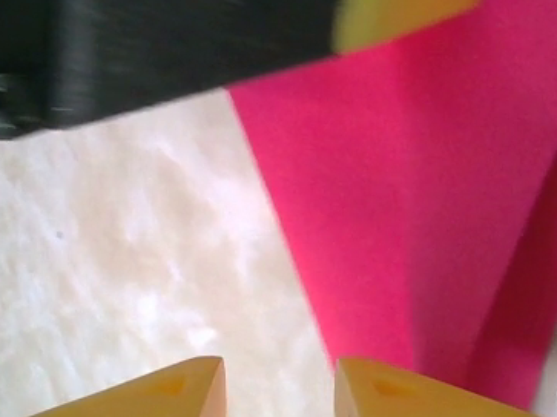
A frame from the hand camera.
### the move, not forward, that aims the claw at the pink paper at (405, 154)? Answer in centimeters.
Right by 2.4 centimeters and up by 2.2 centimeters

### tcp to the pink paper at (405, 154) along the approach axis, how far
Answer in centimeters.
3.8 centimeters

